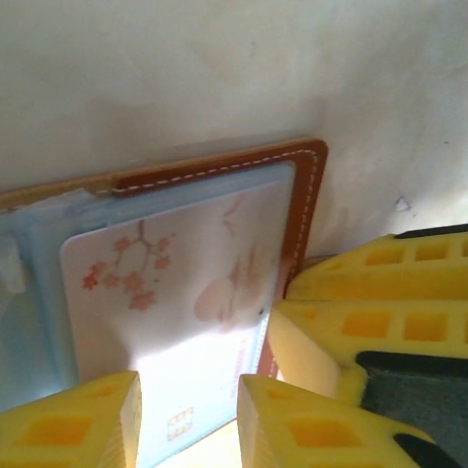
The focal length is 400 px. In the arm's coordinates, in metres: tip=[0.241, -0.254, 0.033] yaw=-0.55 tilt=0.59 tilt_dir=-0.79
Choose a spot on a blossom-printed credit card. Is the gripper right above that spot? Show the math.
Blossom-printed credit card: pixel (169, 289)
Spot straight below the gripper: (162, 354)
Offset right in the picture ≈ 0.003 m
Offset up in the picture ≈ 0.020 m
Picture right, in the arm's axes = (cos(yaw), sin(yaw)) = (cos(-0.55), sin(-0.55)) = (0.853, -0.523)
Picture up, in the arm's axes = (-sin(yaw), cos(yaw)) = (0.523, 0.853)
Move = offset right * picture right + offset up * picture up = 0.003 * (0.853, -0.523) + 0.020 * (0.523, 0.853) = (0.013, 0.015) m
New position = tip + move = (0.241, -0.254) + (0.013, 0.015) = (0.254, -0.239) m
Length of the move = sqrt(0.013^2 + 0.015^2) = 0.01985 m
Lined up (within 0.02 m)? 0.01985 < 0.02, so yes
